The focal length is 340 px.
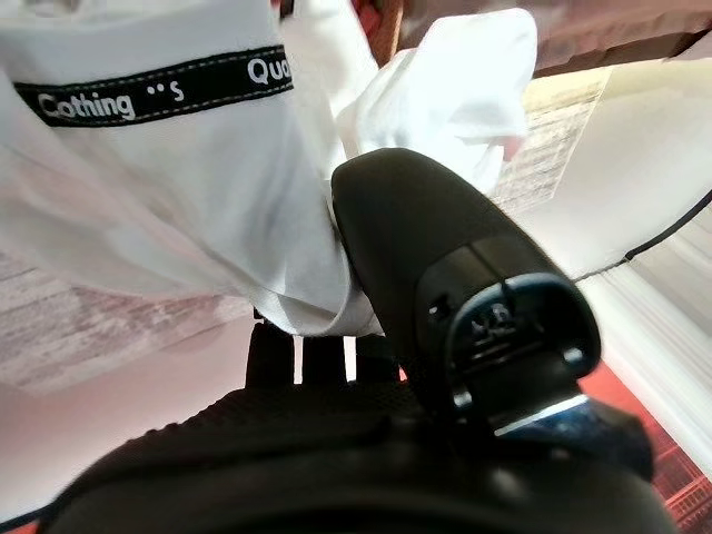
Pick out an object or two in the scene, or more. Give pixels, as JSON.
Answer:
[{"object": "white cloth", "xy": [168, 200]}]

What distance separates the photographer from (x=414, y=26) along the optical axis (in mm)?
514
